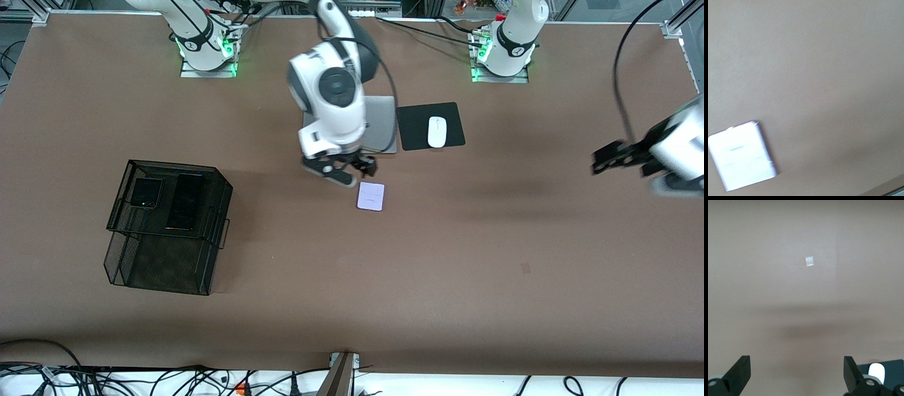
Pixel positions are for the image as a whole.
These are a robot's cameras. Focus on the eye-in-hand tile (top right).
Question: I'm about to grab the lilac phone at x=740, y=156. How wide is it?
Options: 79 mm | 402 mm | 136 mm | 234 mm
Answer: 79 mm

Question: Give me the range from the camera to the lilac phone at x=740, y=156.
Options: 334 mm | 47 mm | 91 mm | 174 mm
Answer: 334 mm

